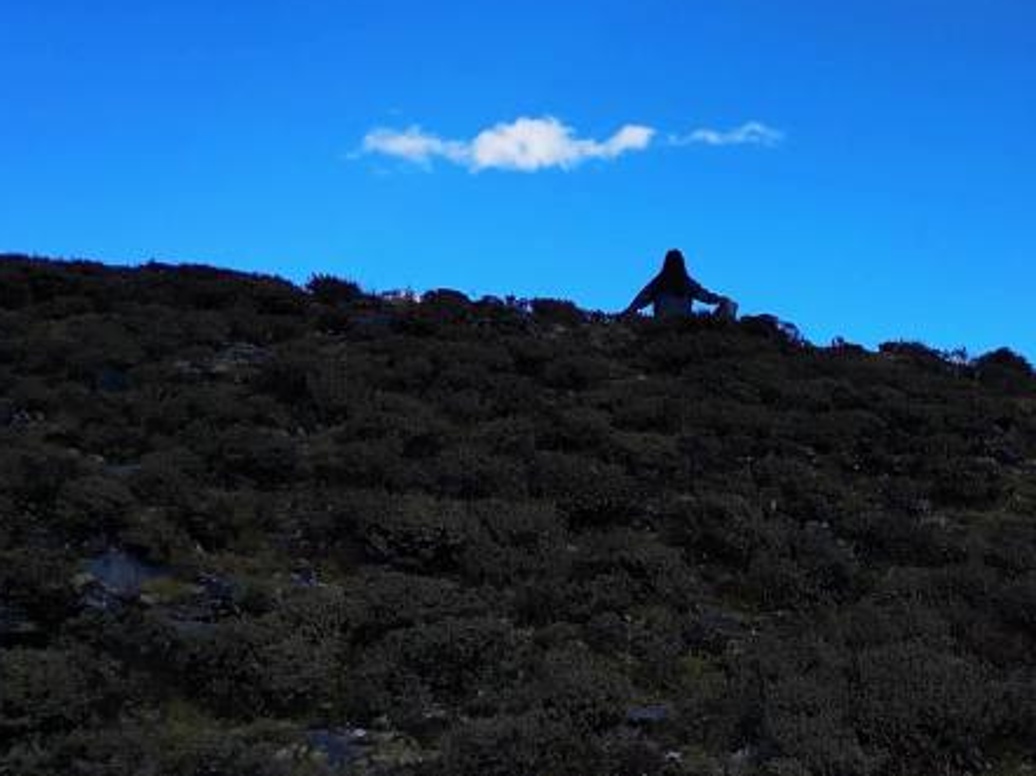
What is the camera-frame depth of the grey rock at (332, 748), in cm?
807.8
